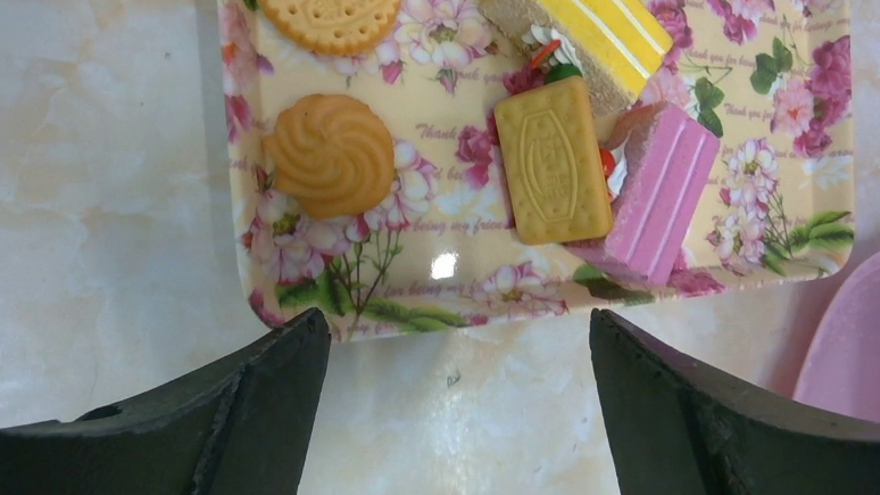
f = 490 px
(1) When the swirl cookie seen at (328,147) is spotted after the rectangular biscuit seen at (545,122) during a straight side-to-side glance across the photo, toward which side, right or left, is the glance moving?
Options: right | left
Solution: left
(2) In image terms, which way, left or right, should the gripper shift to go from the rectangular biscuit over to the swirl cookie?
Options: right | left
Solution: left
